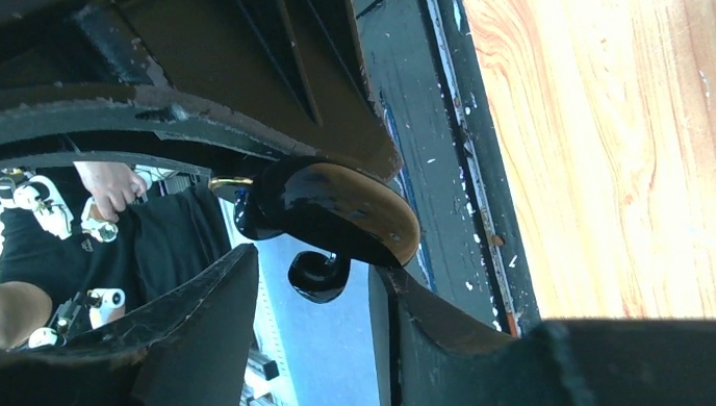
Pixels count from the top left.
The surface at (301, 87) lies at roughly 10.9cm from the camera.
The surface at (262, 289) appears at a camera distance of 74.5cm.
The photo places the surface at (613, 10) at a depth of 24.0cm.
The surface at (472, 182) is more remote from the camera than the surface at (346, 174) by 24.2cm.
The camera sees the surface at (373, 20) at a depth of 38.0cm.
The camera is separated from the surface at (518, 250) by 33.7cm.
